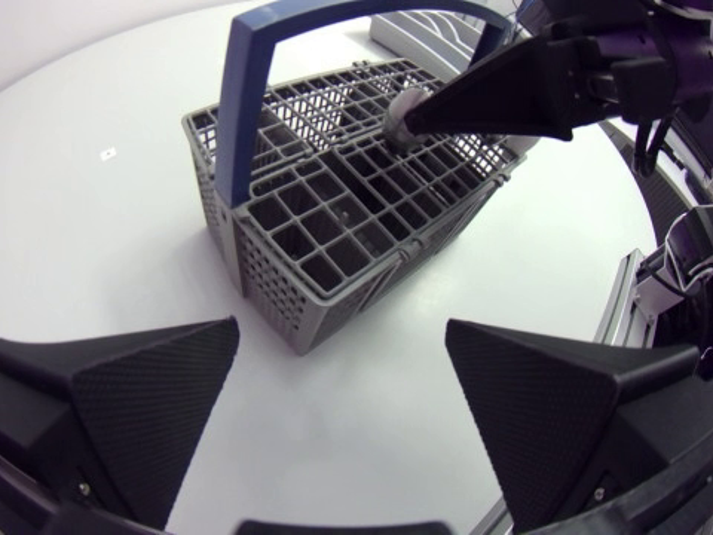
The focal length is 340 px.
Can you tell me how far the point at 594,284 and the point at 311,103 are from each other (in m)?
0.405

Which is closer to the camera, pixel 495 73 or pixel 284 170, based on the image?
pixel 495 73

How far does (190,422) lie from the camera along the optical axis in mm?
77

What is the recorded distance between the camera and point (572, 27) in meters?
0.101

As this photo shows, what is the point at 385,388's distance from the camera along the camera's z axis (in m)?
0.249

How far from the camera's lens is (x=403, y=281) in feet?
0.948

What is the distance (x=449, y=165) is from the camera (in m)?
0.213

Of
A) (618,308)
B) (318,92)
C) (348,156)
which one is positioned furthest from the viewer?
(618,308)

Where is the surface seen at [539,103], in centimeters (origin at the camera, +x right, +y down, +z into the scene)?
(7.7, -6.6, 11.3)

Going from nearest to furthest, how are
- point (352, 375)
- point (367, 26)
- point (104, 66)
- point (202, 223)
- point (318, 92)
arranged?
point (318, 92) < point (352, 375) < point (202, 223) < point (104, 66) < point (367, 26)

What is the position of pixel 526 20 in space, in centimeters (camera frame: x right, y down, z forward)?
(72.3, -99.8, 97.9)

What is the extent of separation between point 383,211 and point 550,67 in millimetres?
108

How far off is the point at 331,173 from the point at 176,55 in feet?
1.432

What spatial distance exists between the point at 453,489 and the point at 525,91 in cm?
27.1

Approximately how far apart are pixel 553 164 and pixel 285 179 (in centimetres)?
49.2

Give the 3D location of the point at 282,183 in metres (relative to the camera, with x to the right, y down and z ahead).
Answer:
(-0.038, -0.043, 0.167)

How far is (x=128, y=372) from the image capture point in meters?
0.053

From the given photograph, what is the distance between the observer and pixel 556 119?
114mm

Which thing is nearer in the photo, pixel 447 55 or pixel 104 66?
pixel 104 66

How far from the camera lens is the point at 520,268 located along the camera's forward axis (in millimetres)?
342

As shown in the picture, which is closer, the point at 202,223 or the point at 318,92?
the point at 318,92

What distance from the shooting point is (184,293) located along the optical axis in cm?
24.3

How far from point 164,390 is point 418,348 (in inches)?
9.05
